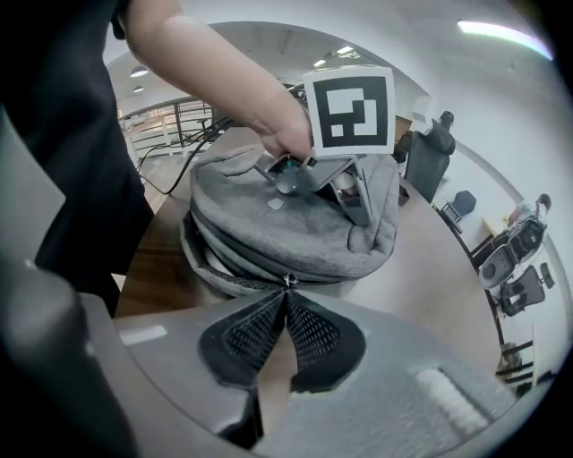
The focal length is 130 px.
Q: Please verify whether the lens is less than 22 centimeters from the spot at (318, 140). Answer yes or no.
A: Yes.
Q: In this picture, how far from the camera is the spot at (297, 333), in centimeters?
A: 8.4 centimeters.
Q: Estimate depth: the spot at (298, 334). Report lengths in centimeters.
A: 8.3 centimeters.
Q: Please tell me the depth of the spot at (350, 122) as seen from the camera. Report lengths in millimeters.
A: 84 millimeters.
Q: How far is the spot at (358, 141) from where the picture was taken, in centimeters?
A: 9.1 centimeters.
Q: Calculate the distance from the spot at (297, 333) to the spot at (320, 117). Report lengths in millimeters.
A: 166 millimeters.
